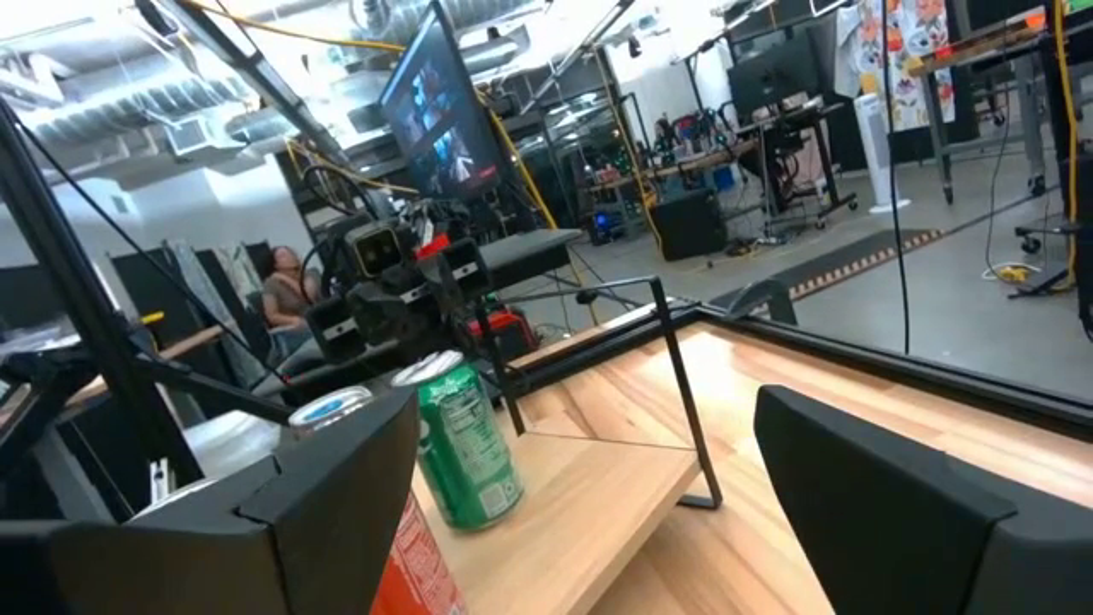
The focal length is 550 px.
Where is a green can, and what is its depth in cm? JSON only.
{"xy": [465, 458], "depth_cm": 38.5}
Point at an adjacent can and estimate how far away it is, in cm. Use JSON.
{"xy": [419, 578], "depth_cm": 28.0}
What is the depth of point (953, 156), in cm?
419.7
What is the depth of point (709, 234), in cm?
461.0
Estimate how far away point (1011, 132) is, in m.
3.715
